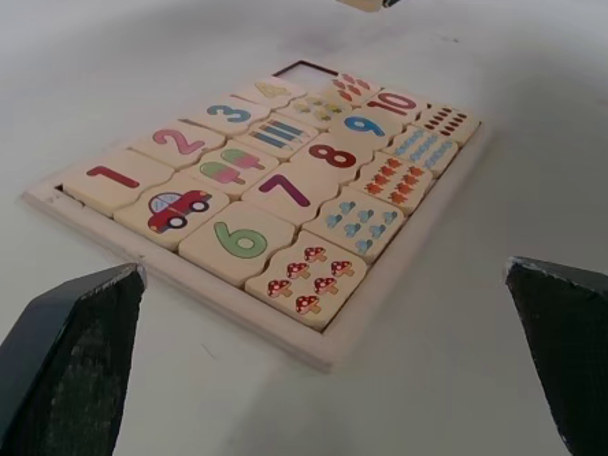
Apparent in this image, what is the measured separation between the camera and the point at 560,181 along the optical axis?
25.9cm

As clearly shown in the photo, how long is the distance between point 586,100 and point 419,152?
17.0 centimetres

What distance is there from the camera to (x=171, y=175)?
0.670 ft

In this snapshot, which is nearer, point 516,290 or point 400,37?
point 516,290

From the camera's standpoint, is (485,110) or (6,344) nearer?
(6,344)

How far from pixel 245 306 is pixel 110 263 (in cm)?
4.5

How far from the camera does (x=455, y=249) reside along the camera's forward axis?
203mm

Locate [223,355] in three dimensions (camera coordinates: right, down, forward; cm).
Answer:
(-2.2, 3.5, 14.6)

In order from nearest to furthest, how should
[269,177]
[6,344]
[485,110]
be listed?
[6,344], [269,177], [485,110]

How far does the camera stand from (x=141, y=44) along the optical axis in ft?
1.031

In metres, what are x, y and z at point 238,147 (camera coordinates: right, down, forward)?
(-0.028, -0.034, 0.229)

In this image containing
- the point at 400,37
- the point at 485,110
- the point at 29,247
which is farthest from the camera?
the point at 400,37

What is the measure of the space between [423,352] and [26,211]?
0.449ft

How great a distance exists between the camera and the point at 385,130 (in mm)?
263

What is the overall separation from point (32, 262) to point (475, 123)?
22.5 cm

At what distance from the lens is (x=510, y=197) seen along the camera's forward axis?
0.240 metres

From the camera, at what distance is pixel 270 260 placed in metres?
0.175

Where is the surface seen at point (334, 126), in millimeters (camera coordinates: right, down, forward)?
(14, -48, 259)

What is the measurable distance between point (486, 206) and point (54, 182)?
173 millimetres

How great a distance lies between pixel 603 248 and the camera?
22.0 cm

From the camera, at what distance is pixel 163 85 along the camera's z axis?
27.4 centimetres

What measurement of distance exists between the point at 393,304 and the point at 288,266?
0.036 m

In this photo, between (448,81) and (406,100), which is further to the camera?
(448,81)
